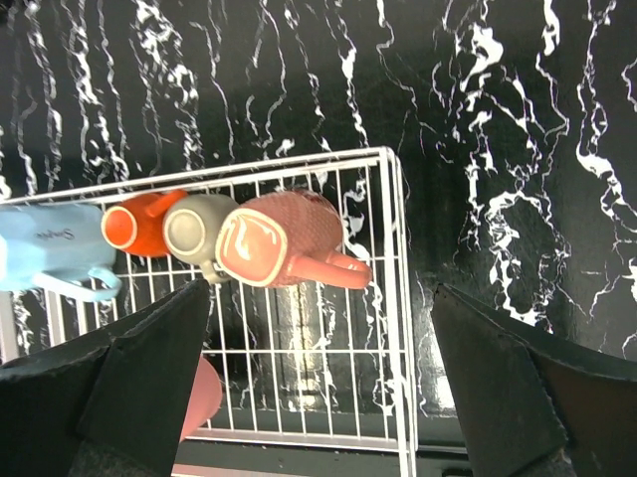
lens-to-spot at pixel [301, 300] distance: 41.4 cm
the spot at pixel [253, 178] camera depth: 36.3 cm
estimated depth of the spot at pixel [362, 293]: 39.6 cm
